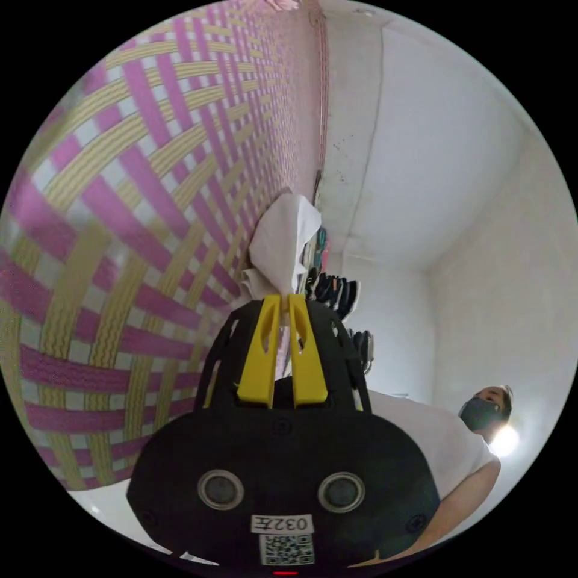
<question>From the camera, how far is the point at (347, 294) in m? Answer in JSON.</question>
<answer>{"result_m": 1.35}</answer>
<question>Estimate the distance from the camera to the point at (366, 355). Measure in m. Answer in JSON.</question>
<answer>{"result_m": 1.02}</answer>
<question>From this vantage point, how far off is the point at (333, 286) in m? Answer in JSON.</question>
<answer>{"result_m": 1.33}</answer>
